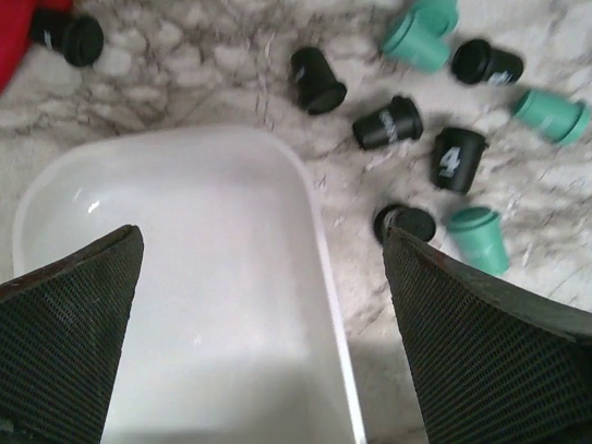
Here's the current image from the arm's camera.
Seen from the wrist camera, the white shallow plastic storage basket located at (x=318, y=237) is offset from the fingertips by 4 cm right.
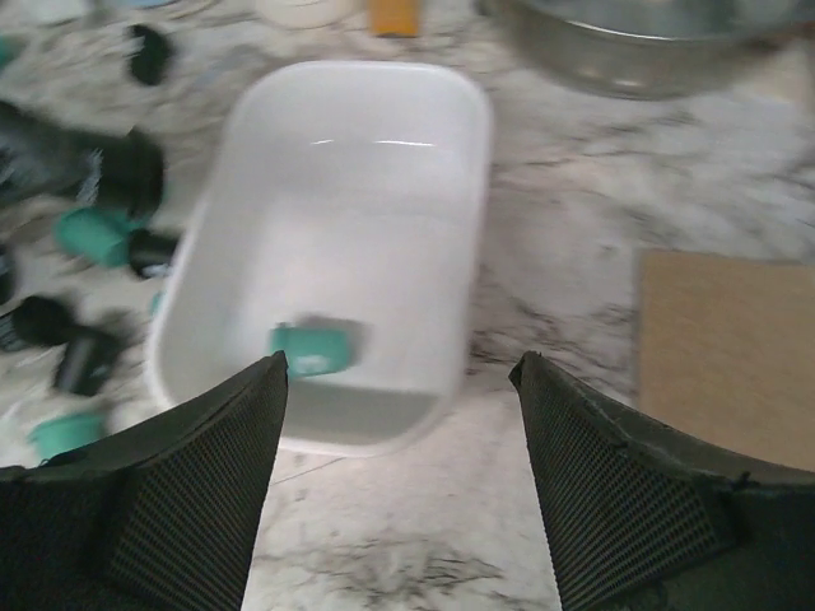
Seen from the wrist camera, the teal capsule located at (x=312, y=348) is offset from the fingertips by 5 cm left.
